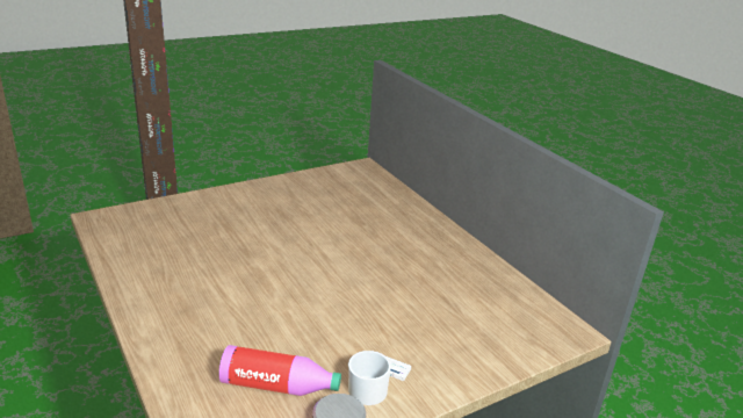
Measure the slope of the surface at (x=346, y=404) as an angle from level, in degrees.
0

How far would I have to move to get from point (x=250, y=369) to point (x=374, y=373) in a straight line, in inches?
8.6

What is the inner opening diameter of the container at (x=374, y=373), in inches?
2.6

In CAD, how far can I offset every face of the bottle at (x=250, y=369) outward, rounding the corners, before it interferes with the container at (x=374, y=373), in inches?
0.5

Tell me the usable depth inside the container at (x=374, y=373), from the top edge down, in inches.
2.1

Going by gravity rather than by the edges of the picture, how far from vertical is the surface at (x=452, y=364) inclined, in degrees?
90

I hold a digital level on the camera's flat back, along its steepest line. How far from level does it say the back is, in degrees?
61

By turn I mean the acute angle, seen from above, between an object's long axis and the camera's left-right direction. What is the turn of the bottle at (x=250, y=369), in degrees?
9

